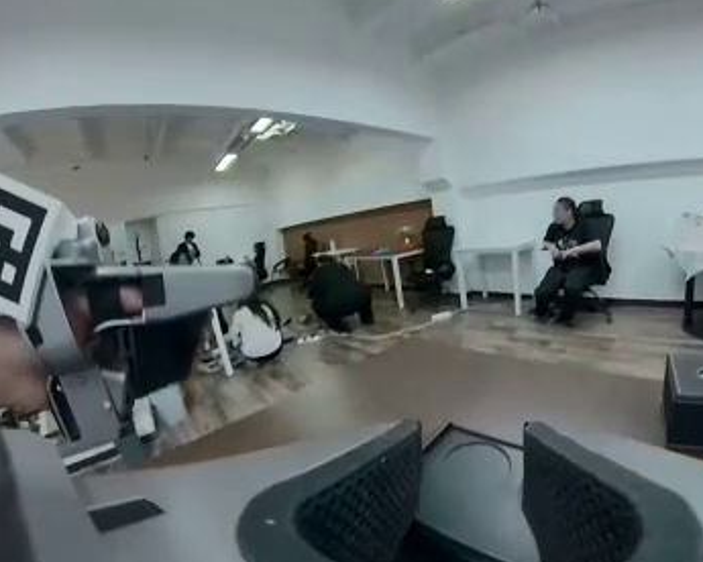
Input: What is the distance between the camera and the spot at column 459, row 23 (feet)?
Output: 9.4 feet
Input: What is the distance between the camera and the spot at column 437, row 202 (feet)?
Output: 14.1 feet
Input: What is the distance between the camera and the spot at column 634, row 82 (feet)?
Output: 6.1 feet
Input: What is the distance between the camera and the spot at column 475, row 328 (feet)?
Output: 10.0 feet
